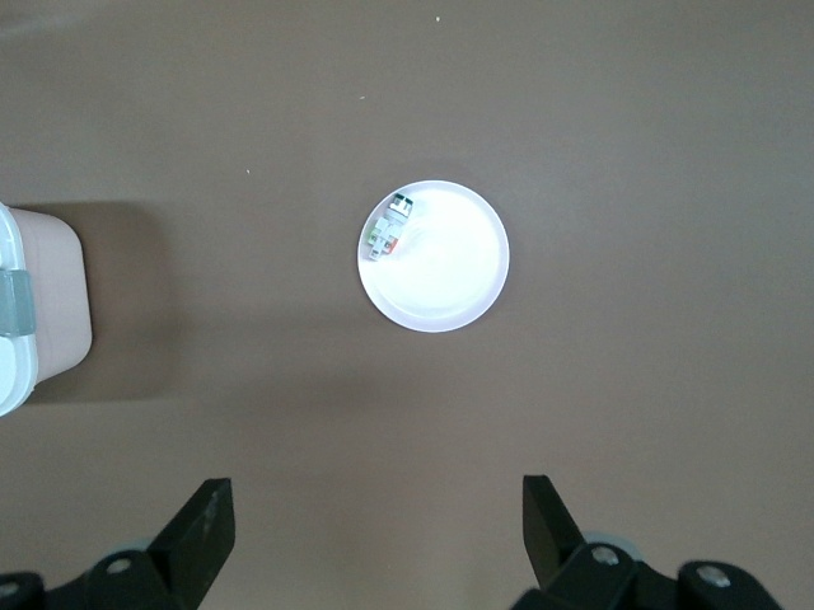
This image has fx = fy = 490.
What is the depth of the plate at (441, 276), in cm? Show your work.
True span ≈ 18.6 cm
Edges: (433, 181), (433, 332)
Span in the image = 332 − 181 = 151 px
Depth = focal length × true span / span in the image = 490 × 18.6 / 151 = 60.4 cm
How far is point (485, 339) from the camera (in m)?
0.627
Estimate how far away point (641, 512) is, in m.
0.649
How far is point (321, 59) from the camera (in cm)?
59.3
